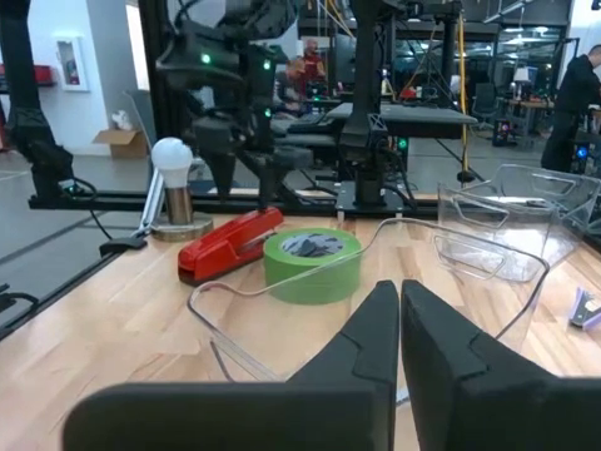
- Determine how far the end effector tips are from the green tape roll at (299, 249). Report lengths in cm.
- About 40.2 cm straight-line.
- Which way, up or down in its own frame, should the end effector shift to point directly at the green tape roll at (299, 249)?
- The gripper should go down.
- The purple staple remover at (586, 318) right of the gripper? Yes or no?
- Yes
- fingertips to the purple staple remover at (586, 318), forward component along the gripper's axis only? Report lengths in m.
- The purple staple remover at (586, 318): 0.279 m.
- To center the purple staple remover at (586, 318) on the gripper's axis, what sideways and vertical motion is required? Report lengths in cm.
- Move 23.2 cm right and 18.9 cm down.
